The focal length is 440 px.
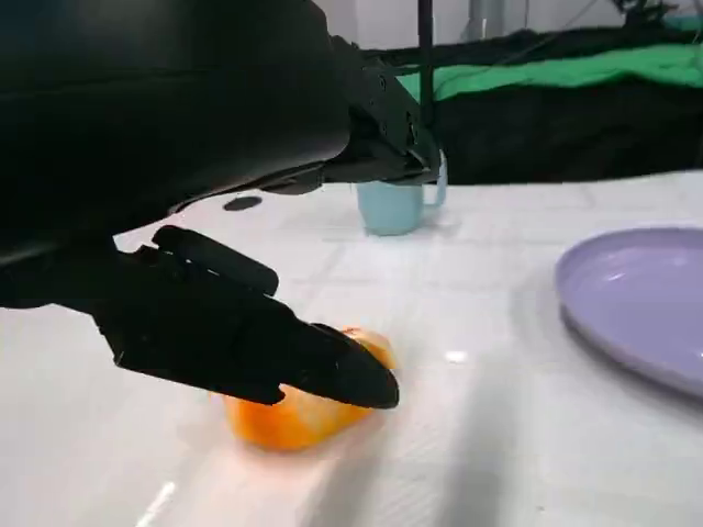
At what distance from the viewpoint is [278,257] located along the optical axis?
0.48 m

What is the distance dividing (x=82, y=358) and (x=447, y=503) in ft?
1.01

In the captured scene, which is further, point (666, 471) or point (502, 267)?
point (502, 267)

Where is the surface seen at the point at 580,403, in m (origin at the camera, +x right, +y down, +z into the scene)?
(0.130, 0.081, 0.249)

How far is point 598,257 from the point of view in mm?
355

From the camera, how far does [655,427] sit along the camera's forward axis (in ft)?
0.75

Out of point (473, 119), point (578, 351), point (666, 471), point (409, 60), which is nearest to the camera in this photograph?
point (666, 471)

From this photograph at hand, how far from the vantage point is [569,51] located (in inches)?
35.38

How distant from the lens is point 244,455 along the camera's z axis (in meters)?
0.25

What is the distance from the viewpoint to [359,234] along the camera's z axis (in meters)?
0.50

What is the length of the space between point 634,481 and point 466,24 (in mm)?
1646

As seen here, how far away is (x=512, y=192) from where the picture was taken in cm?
55.4

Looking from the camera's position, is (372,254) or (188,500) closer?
(188,500)

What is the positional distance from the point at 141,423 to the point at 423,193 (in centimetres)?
34.6

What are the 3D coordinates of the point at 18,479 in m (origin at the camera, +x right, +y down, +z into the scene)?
(-0.199, 0.126, 0.251)

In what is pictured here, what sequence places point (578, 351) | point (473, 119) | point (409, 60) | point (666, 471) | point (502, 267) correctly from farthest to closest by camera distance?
point (409, 60), point (473, 119), point (502, 267), point (578, 351), point (666, 471)

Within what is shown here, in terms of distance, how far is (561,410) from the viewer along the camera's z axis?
24.7 cm

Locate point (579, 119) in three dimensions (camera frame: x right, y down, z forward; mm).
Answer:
(359, -238, 695)

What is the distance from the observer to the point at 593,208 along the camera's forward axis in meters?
0.48

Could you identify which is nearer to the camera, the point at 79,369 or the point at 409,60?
the point at 79,369

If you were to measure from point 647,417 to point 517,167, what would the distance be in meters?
0.59

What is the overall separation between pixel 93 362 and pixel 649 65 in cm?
85.4

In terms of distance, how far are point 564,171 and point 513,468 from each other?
64.0cm
